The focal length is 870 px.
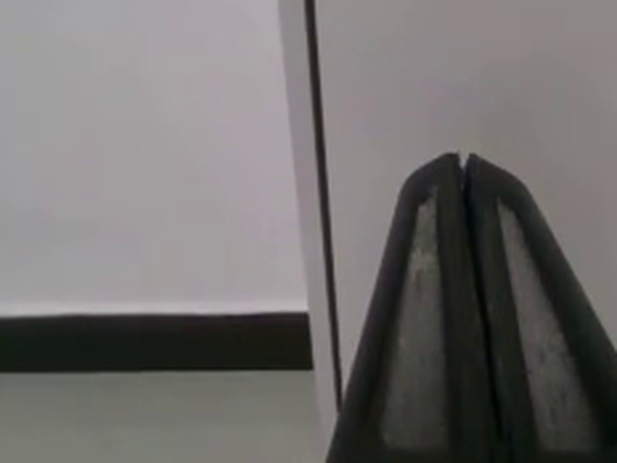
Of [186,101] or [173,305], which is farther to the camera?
[173,305]

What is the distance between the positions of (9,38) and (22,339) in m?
0.338

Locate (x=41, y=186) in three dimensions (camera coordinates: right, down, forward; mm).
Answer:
(-234, -40, 790)

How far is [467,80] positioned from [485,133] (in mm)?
27

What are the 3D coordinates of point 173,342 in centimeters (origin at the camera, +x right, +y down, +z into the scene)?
(-13.5, 11.2, 89.6)

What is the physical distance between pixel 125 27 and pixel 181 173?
14.1 cm

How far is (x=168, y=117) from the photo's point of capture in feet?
2.401

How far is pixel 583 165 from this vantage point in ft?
1.219

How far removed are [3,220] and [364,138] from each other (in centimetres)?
54.3

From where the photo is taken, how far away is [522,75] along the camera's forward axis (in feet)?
1.126

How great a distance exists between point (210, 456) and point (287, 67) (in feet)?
1.914

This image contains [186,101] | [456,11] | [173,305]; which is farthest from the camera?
[173,305]

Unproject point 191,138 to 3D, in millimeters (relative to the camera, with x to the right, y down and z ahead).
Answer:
(-97, -78, 744)

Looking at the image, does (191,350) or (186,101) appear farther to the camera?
(191,350)

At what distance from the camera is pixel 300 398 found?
0.884 metres

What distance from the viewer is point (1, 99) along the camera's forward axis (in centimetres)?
73.2

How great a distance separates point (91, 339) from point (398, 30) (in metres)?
0.648

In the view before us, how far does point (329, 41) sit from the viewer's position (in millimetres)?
336

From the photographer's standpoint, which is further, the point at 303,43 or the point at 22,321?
the point at 22,321

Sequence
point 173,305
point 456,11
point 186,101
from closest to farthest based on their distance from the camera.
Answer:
point 456,11 → point 186,101 → point 173,305

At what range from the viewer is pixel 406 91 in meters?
0.351

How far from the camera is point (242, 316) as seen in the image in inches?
34.17

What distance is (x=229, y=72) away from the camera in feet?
2.294
